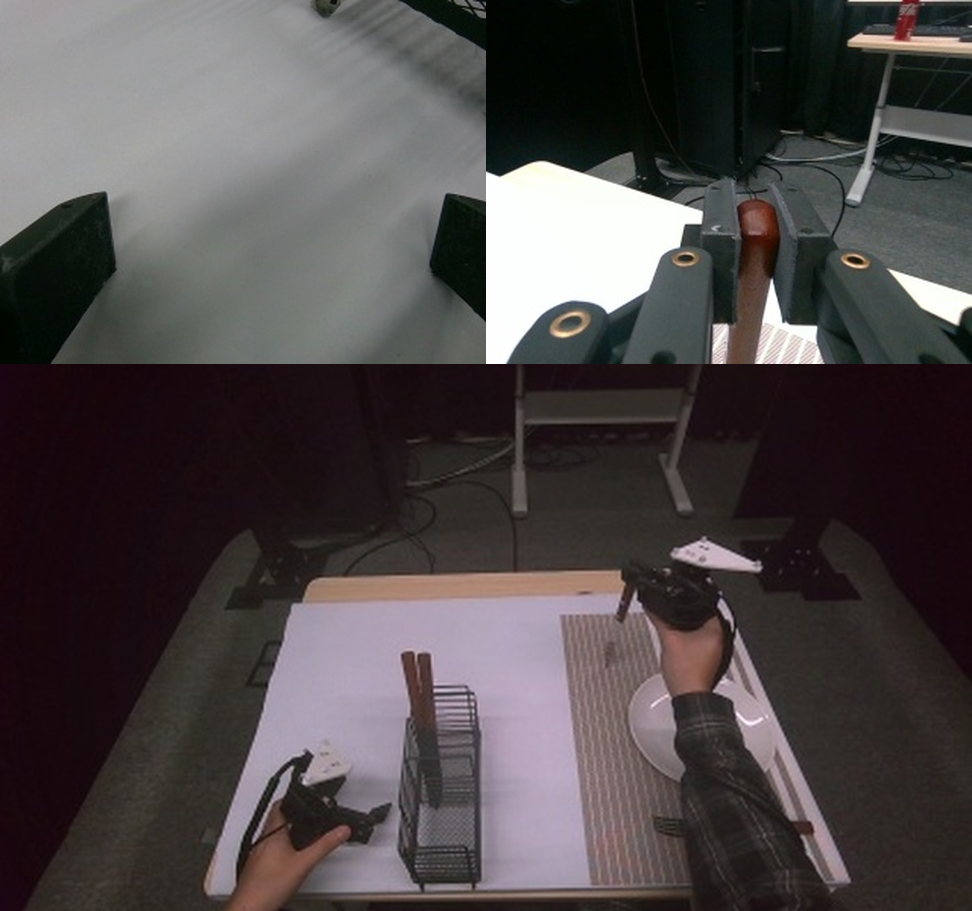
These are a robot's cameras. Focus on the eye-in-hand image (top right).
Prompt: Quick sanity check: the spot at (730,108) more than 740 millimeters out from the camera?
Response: Yes

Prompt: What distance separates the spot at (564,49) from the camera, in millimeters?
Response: 1206 millimeters

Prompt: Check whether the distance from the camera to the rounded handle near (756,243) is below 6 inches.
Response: Yes

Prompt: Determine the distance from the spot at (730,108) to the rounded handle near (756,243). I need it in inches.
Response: 55.7 inches

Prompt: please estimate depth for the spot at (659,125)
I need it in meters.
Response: 1.575 meters

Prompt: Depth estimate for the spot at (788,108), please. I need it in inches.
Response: 88.6 inches

